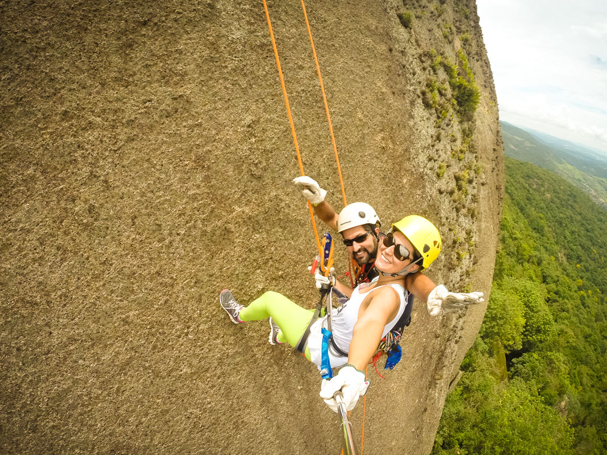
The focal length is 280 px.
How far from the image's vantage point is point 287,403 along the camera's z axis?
4796mm

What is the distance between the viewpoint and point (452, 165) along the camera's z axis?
7.77m

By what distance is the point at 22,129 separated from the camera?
336 cm

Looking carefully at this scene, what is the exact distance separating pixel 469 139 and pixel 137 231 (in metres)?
9.00

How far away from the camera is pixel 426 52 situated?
743 cm

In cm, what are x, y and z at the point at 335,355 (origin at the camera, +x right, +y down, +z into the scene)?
(37, 146, 318)

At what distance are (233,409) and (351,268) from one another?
9.46 ft

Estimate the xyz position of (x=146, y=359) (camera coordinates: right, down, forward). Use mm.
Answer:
(-2114, 1792, 3831)

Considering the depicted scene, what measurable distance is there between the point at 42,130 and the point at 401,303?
4490mm

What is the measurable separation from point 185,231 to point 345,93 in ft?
13.2

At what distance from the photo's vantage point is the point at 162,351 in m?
3.89

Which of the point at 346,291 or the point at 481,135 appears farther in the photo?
the point at 481,135

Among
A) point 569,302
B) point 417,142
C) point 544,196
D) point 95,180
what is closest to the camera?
point 95,180

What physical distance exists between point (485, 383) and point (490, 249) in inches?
441

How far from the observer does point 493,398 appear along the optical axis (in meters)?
15.4

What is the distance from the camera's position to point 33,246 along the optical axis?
11.1 feet

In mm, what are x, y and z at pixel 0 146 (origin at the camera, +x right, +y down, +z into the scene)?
(-3383, -894, 3287)

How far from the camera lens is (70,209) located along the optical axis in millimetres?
3527

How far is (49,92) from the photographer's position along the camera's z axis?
137 inches

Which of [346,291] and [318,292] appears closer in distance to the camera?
[346,291]

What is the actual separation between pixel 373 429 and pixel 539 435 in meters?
18.3

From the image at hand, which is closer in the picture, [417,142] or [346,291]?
[346,291]

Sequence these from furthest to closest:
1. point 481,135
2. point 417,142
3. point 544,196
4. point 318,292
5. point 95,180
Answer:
point 544,196, point 481,135, point 417,142, point 318,292, point 95,180
